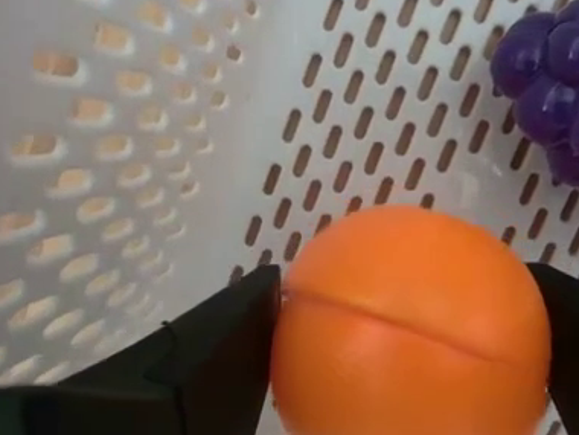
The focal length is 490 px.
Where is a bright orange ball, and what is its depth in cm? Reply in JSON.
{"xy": [407, 345], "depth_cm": 7.4}
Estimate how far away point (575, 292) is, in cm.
8.6
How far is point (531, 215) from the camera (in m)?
0.124
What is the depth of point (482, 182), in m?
0.124
